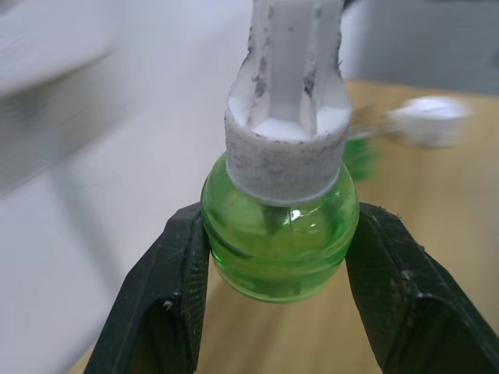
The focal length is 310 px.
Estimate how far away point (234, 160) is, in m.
0.061
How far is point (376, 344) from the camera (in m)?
0.069
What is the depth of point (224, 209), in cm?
6.9
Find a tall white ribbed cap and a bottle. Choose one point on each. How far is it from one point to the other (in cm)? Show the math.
Tall white ribbed cap: pixel (288, 112), depth: about 5.3 cm
Bottle: pixel (279, 204), depth: about 6.1 cm
Gap in the image plane: about 1.6 cm
Depth gap = 6.1 - 5.3 = 0.8 cm
Straight-line distance = sqrt(gap in the image plane^2 + depth gap^2) = sqrt(1.6^2 + 0.8^2) = 1.8 cm
